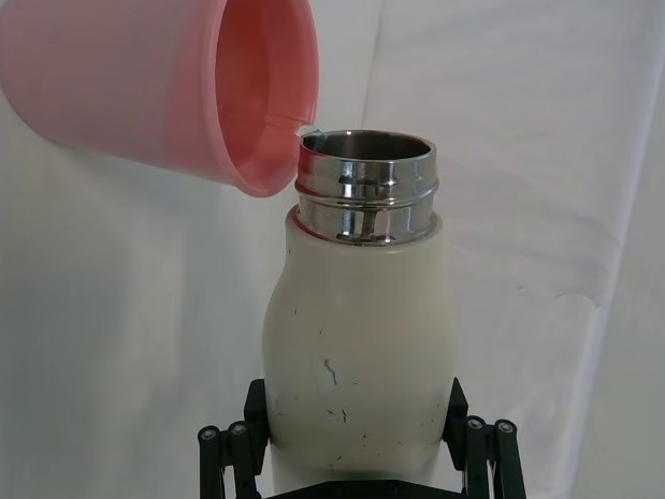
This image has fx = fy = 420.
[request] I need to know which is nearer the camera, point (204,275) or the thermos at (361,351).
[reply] The thermos at (361,351).
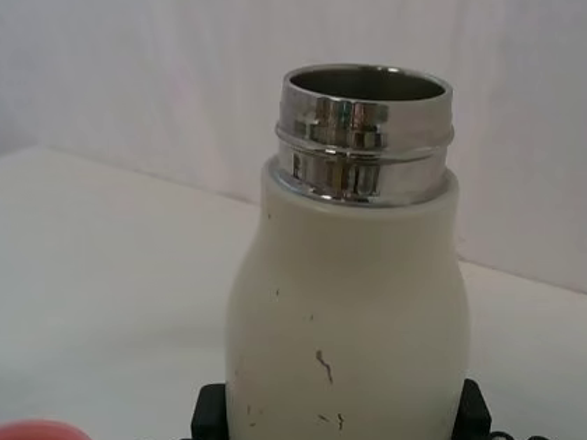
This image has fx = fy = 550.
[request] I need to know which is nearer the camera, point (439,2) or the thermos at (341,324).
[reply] The thermos at (341,324).
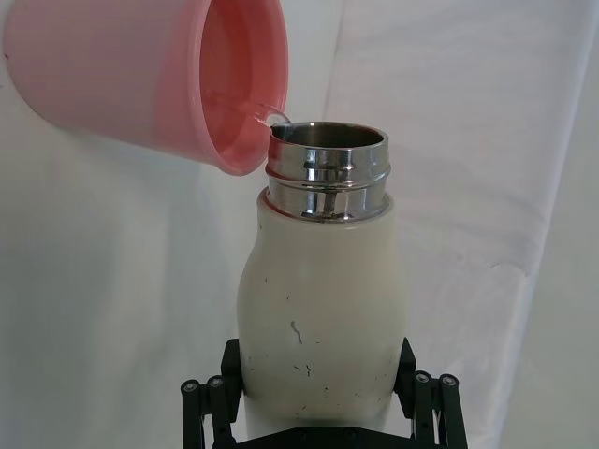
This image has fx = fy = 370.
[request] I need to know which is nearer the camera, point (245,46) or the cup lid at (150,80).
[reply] The cup lid at (150,80).
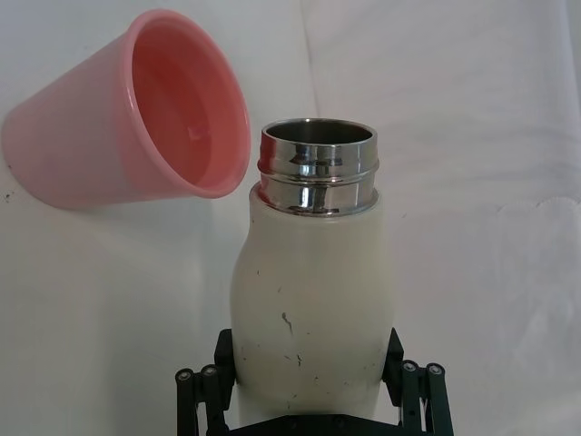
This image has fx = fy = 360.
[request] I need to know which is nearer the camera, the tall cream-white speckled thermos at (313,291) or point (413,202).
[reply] The tall cream-white speckled thermos at (313,291).
